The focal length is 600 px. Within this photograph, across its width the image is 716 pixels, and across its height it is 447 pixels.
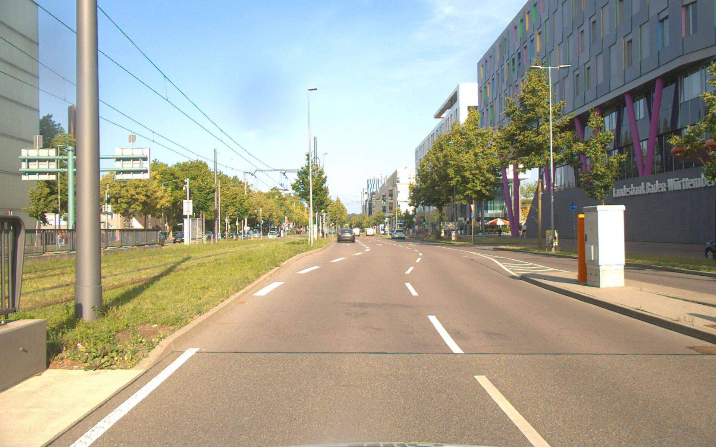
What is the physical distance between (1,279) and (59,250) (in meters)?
22.4

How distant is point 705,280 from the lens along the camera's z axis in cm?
1618

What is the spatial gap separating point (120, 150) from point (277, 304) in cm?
3971

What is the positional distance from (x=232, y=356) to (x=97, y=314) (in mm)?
2794

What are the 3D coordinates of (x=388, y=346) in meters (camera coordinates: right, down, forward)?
(0.30, 1.50, 7.50)

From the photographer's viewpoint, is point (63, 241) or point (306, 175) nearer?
point (63, 241)

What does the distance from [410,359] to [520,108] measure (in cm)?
3548

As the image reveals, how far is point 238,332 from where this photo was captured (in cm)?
839

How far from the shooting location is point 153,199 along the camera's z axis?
79.4 metres

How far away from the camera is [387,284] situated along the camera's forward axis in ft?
50.9

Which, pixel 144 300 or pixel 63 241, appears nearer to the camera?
pixel 144 300

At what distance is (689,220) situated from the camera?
134 ft

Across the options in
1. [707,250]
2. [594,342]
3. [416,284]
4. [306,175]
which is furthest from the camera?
[306,175]

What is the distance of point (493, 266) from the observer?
2201cm

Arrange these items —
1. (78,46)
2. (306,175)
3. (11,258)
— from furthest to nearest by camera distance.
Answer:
(306,175), (78,46), (11,258)

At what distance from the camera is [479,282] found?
637 inches

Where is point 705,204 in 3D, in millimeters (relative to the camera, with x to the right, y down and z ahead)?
(22073, -935, 38926)

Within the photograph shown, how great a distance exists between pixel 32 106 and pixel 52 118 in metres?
11.7

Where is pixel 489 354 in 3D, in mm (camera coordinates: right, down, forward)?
(1470, 1506, 7049)

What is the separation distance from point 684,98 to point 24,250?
4613 centimetres

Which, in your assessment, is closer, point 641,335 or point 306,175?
point 641,335

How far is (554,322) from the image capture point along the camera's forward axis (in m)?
9.47

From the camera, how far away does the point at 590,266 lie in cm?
1434
